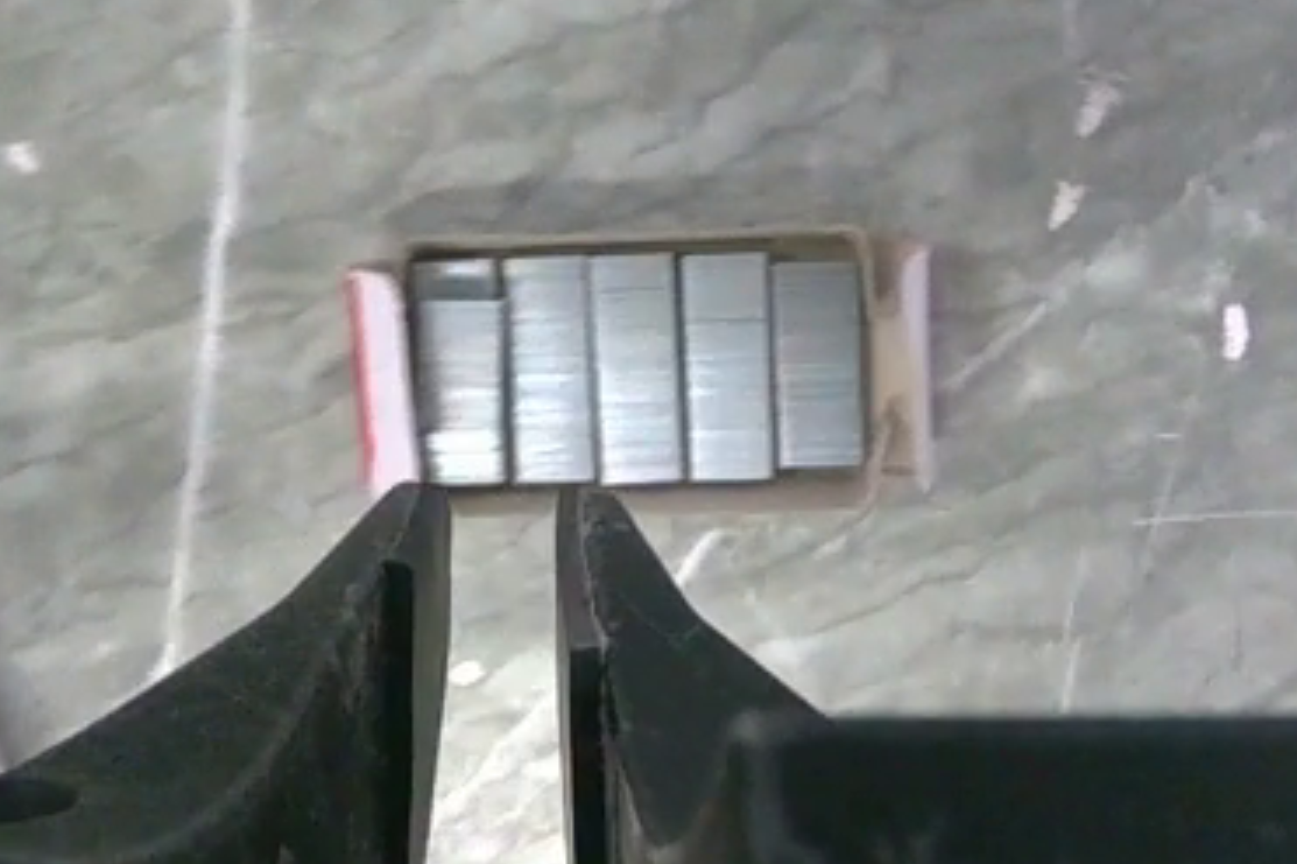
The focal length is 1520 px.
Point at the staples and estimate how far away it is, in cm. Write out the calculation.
Position in the image: (641, 369)
Edge pixels: (631, 258), (643, 481)
Size in pixels = √((643 − 631)² + (481 − 258)²) = 223 px
Physical size ≈ 3.4 cm
Distance from the camera = focal length × physical size ÷ size in pixels = 1520 × 3.4 ÷ 223 = 23.2 cm
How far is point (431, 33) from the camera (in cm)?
23.2
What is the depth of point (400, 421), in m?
0.227
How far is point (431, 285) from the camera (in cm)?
22.0
